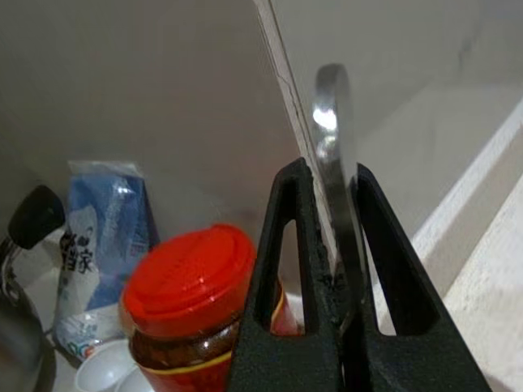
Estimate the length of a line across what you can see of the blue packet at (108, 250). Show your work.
Actual span ≈ 14.3 cm
Edges: (98, 346), (119, 162)
Span in pixels = √((119 - 98)² + (346 - 162)²) = 185 px
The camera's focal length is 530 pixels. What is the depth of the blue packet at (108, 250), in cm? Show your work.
Depth = focal length × actual span / span in pixels = 530 × 14.3 / 185 = 41.0 cm
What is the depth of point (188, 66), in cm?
28.9
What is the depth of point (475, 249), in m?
0.410
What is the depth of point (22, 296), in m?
0.432
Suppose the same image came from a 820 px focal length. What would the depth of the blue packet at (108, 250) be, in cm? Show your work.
Depth = focal length × actual span / span in pixels = 820 × 14.3 / 185 = 63.4 cm
